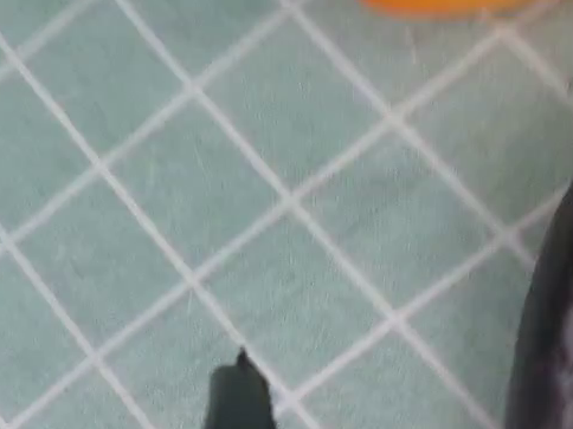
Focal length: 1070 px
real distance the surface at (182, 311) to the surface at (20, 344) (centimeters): 5.8
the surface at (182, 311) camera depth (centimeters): 35.0
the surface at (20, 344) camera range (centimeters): 35.7
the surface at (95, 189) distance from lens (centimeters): 36.1
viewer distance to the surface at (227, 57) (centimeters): 36.2
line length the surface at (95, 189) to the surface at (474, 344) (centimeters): 13.2
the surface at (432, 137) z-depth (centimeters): 34.8
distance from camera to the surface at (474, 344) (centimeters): 33.6
